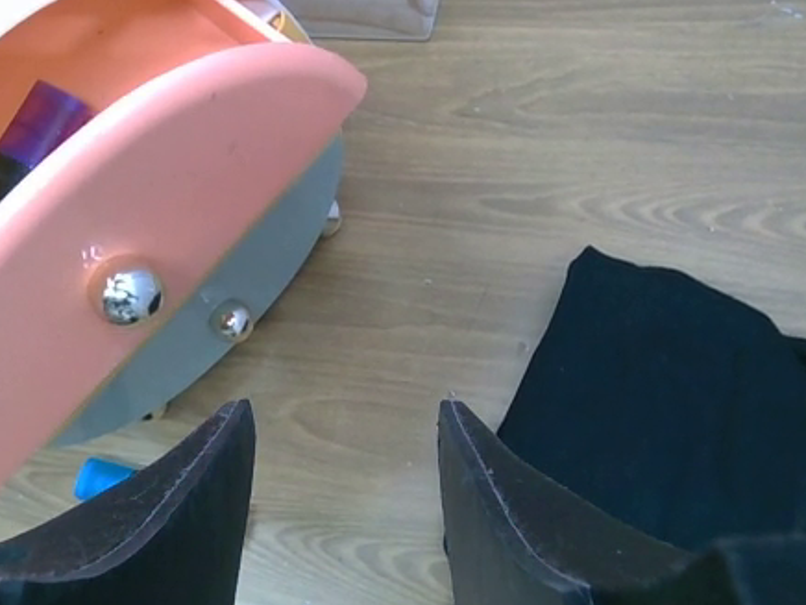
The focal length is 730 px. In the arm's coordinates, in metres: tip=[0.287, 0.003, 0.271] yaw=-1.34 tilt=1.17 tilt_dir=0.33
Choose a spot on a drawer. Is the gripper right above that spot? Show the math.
Drawer: at (91, 272)
Going straight down, the gripper lands at: (472, 492)
Error right in the image ≈ -0.092 m
Error up in the image ≈ 0.054 m
Image right, in the arm's axes = (cos(yaw), sin(yaw)) = (cos(-1.34), sin(-1.34)) = (0.229, -0.973)
Image up, in the arm's axes = (-sin(yaw), cos(yaw)) = (0.973, 0.229)
Move = error right * image right + error up * image up = -0.092 * (0.229, -0.973) + 0.054 * (0.973, 0.229) = (0.031, 0.102) m
Target = tip + move = (0.287, 0.003) + (0.031, 0.102) = (0.318, 0.105) m
Distance to move = sqrt(0.031^2 + 0.102^2) = 0.107 m
Lined up (within 0.02 m)? 0.107 >= 0.02, so no
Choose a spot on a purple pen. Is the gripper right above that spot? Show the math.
Purple pen: at (47, 121)
Going straight down, the gripper lands at: (472, 492)
Error right in the image ≈ -0.134 m
Error up in the image ≈ 0.127 m
Image right, in the arm's axes = (cos(yaw), sin(yaw)) = (cos(-1.34), sin(-1.34)) = (0.229, -0.973)
Image up, in the arm's axes = (-sin(yaw), cos(yaw)) = (0.973, 0.229)
Move = error right * image right + error up * image up = -0.134 * (0.229, -0.973) + 0.127 * (0.973, 0.229) = (0.093, 0.159) m
Target = tip + move = (0.287, 0.003) + (0.093, 0.159) = (0.380, 0.162) m
Distance to move = sqrt(0.093^2 + 0.159^2) = 0.184 m
Lined up (within 0.02 m)? 0.184 >= 0.02, so no
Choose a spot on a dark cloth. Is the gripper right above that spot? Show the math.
Dark cloth: at (738, 411)
Going straight down, the gripper lands at: (472, 492)
Error right in the image ≈ 0.133 m
Error up in the image ≈ 0.032 m
Image right, in the arm's axes = (cos(yaw), sin(yaw)) = (cos(-1.34), sin(-1.34)) = (0.229, -0.973)
Image up, in the arm's axes = (-sin(yaw), cos(yaw)) = (0.973, 0.229)
Move = error right * image right + error up * image up = 0.133 * (0.229, -0.973) + 0.032 * (0.973, 0.229) = (0.062, -0.122) m
Target = tip + move = (0.287, 0.003) + (0.062, -0.122) = (0.349, -0.119) m
Distance to move = sqrt(0.062^2 + (-0.122)^2) = 0.137 m
Lined up (within 0.02 m)? 0.137 >= 0.02, so no
